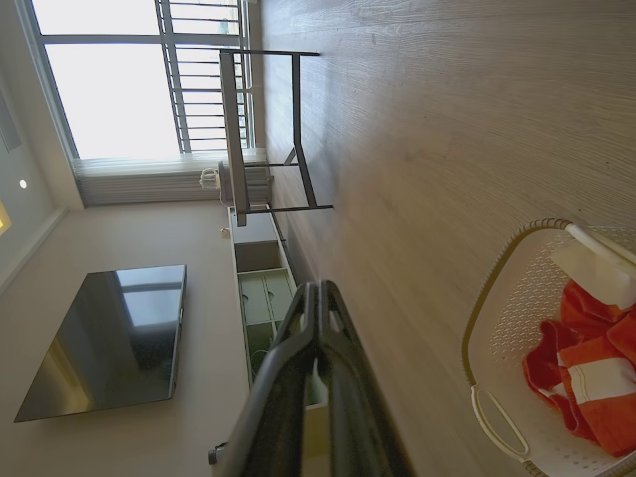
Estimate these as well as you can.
> What distance separates the dark-framed table at (232, 132) from the camera? I need it in meters.
About 1.32 m from the camera.
> Estimate, in the real 3D scene, the distance from the spot at (552, 100) to the TV at (110, 338). I need it in meters.
Around 2.20 m, point to point.
> How far away from the viewer does the TV at (110, 338) sit? I need it in meters.
About 1.85 m from the camera.
> is the spot at (137, 36) nearer to camera compared to the spot at (51, 397)
(Y/N)
N
> For my depth test, please say which of the spot at (552, 100) and the spot at (393, 379) is the farther object.
Farther: the spot at (393, 379)
> what is distance of the spot at (340, 150) to the camera
I need it in meters.
Approximately 1.42 m.
> From where this photo was taken, how far away is the spot at (220, 175)? I need it in meters.
It's roughly 3.22 m from the lens.
> Distance of the spot at (454, 268) from the lens? I need it in meters.
The depth is 0.76 m.
